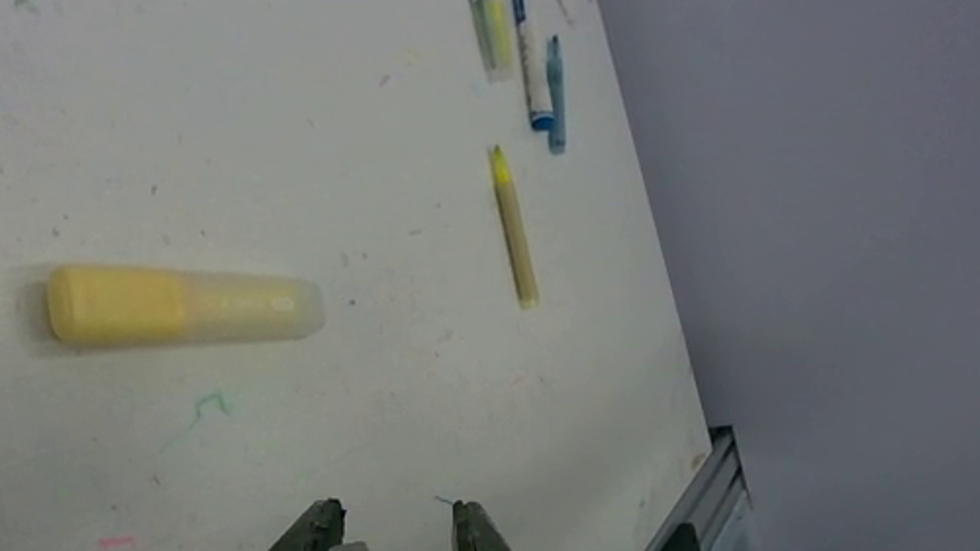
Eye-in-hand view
**Question:** Could you estimate how far the thick yellow highlighter is from the camera? A rough figure will do. Say it as you would aloud.
**Answer:** twenty-six centimetres

**Question:** Determine whether the thick yellow highlighter is wider than 4.6 centimetres. Yes or no?
**Answer:** no

